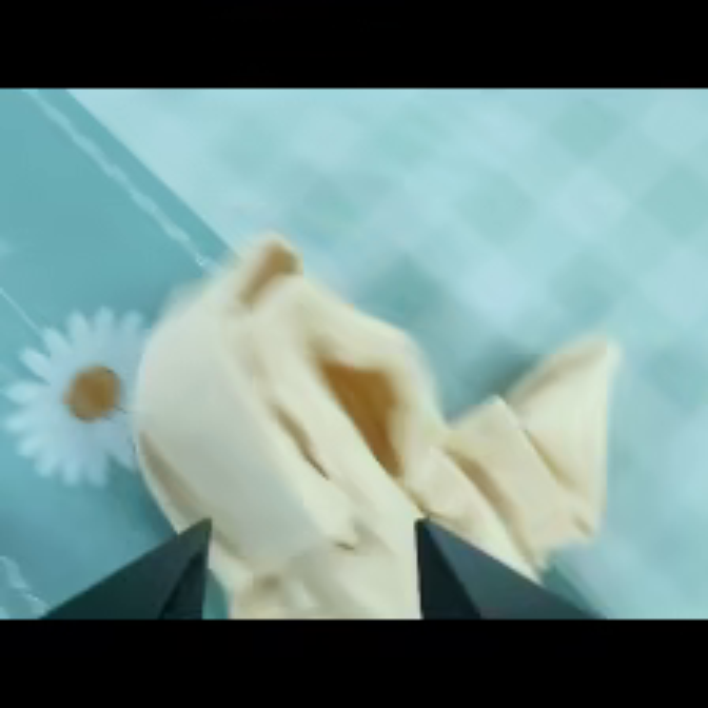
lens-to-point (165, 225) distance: 507 mm
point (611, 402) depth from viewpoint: 426 mm
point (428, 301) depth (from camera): 460 mm
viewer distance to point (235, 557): 404 mm
